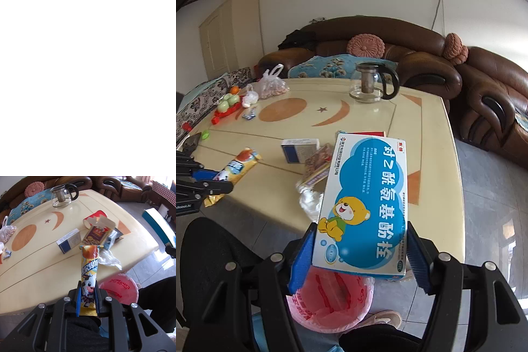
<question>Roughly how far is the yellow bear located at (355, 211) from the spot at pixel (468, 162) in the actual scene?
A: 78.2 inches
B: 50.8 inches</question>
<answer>B</answer>
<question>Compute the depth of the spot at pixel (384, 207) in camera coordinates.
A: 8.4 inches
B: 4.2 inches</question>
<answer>B</answer>
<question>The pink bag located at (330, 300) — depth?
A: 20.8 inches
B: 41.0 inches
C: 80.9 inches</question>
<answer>A</answer>
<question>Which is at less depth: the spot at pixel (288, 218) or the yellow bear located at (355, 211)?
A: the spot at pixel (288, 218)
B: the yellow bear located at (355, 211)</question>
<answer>B</answer>
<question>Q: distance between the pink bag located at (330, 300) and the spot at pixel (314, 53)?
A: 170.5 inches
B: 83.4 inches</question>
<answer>B</answer>
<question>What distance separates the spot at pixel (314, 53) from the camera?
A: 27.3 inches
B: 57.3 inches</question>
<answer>B</answer>
